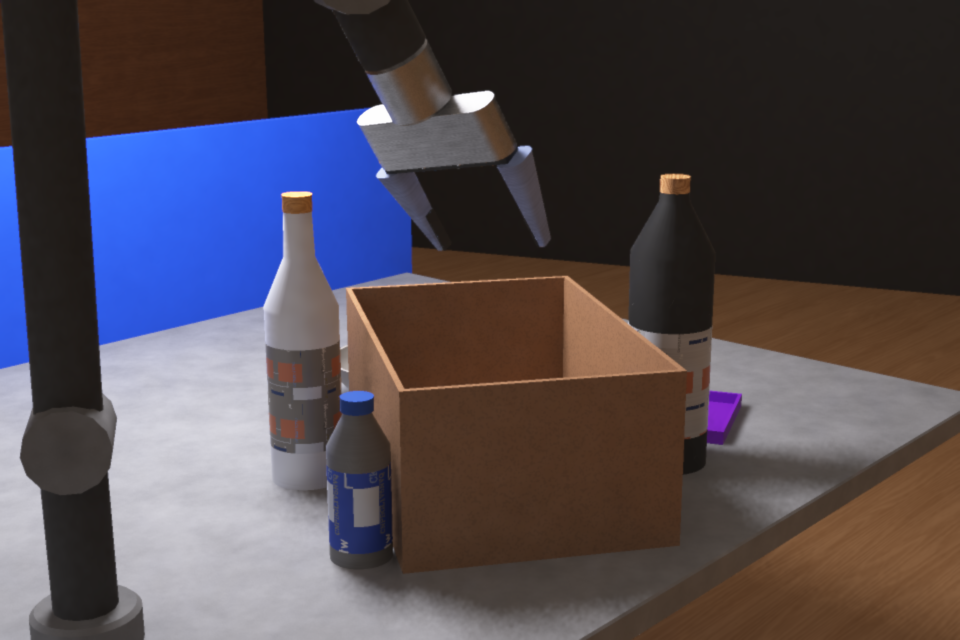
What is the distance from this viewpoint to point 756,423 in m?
1.520

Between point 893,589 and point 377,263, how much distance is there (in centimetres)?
113.6

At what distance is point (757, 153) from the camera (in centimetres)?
471.8

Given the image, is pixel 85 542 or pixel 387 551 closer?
pixel 85 542

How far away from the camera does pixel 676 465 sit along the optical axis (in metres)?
1.176

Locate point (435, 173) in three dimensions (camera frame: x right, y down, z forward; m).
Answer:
(-0.181, -0.597, 5.259)

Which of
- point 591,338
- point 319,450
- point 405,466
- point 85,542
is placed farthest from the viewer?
point 591,338

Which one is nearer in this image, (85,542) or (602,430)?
(85,542)

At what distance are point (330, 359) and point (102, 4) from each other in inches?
140.51

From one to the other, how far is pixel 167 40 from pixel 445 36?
1.069m

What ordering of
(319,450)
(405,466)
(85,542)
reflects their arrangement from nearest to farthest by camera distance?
(85,542) < (405,466) < (319,450)

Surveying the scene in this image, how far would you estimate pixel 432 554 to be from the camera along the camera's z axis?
1.145 metres

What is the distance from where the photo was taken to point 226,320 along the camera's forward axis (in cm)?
197.3

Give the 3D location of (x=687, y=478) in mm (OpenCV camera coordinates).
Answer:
(218, 166, 1356)

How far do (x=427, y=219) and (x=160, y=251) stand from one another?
969 mm

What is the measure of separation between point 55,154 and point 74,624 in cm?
35.8

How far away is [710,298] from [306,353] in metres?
0.418

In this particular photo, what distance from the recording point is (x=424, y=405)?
1.108 metres

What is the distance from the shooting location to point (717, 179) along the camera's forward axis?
480.1cm

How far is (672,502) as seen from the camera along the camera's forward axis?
1185mm

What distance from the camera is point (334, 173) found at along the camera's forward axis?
83.25 inches

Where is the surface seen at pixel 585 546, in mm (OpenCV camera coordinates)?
(96, 206, 1177)
